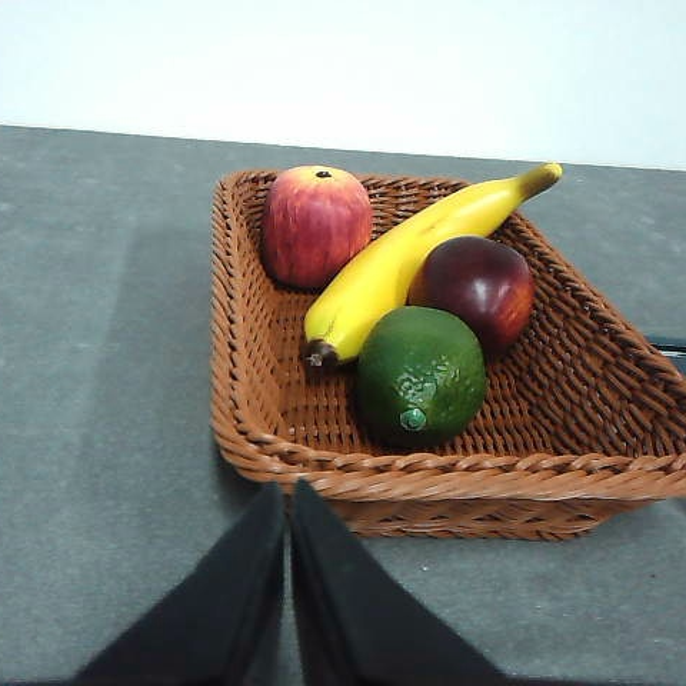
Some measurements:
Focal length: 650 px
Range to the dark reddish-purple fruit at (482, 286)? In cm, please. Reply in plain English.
From where the picture was taken, the dark reddish-purple fruit at (482, 286) is about 32.6cm away.
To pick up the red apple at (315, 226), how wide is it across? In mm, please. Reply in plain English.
For the red apple at (315, 226), the width is 66mm.
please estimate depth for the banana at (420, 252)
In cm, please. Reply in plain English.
The banana at (420, 252) appears at a camera distance of 37.2cm.
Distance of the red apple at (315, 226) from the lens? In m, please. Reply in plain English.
From the lens, the red apple at (315, 226) is about 0.374m away.
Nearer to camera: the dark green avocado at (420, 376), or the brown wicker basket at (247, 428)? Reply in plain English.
Of the two, the dark green avocado at (420, 376) and the brown wicker basket at (247, 428), the one nearest the camera is the brown wicker basket.
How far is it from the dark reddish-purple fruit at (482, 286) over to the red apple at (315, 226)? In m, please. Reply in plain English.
A string stretched from the dark reddish-purple fruit at (482, 286) to the red apple at (315, 226) would measure 0.102m.
